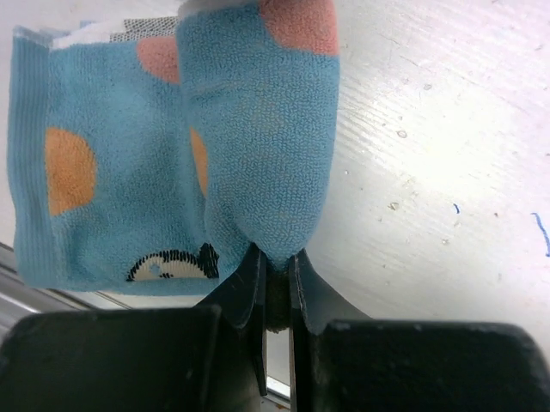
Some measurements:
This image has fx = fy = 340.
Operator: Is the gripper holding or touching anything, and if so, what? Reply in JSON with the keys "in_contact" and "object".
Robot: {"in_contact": true, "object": "blue towel"}
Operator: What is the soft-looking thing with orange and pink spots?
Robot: It is a folded blue terry cloth towel.
Operator: The spot at (x=49, y=259) or the spot at (x=491, y=334): which one is nearer the camera?
Robot: spot at (x=491, y=334)
Operator: At what distance from the camera does the table @ (x=448, y=172) appear, in inches?
Robot: 6.6
Operator: distance from camera to the blue towel @ (x=258, y=128), in inches?
Robot: 5.2
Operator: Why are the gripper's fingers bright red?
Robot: They aren't red; they're black.
